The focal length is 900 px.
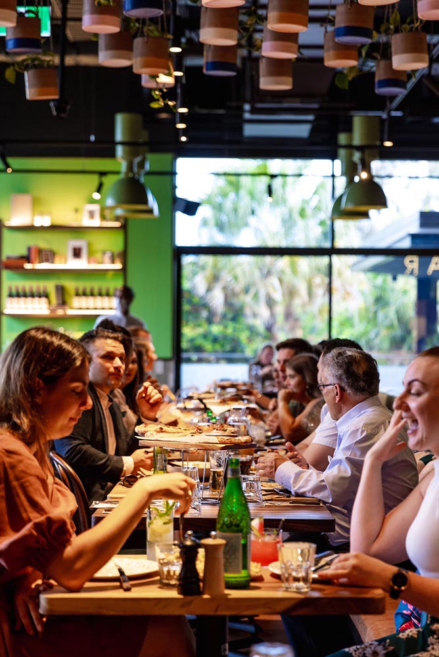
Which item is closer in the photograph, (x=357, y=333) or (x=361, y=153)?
(x=361, y=153)

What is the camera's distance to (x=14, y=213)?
37.3 ft

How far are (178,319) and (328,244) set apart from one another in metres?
2.22

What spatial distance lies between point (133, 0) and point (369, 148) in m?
4.33

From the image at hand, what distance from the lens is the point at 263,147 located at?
39.4 feet

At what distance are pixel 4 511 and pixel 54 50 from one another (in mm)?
8774

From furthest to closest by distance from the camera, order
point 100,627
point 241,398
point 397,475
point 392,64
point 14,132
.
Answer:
1. point 14,132
2. point 241,398
3. point 392,64
4. point 397,475
5. point 100,627

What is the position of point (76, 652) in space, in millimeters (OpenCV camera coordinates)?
(-384, 870, 2428)

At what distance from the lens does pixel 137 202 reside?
8.08 m

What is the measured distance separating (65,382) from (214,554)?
660 mm

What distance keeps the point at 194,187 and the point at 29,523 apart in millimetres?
10112

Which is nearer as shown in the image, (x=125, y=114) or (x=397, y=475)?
(x=397, y=475)

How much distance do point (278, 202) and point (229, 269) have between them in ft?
3.61

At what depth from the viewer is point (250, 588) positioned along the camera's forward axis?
2.26m

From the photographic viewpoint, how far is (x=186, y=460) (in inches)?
179

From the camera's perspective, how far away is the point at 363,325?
39.7ft

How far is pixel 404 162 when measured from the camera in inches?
473

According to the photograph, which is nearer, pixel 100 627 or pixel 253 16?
pixel 100 627

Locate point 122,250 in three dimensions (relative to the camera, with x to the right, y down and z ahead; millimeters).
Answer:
(-1231, -989, 11484)

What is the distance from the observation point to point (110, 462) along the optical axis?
13.6 feet

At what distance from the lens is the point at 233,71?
5543mm

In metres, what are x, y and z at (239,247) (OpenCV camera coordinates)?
(0.26, -1.07, 11.95)

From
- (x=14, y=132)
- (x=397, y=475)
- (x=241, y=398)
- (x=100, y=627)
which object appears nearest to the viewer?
(x=100, y=627)
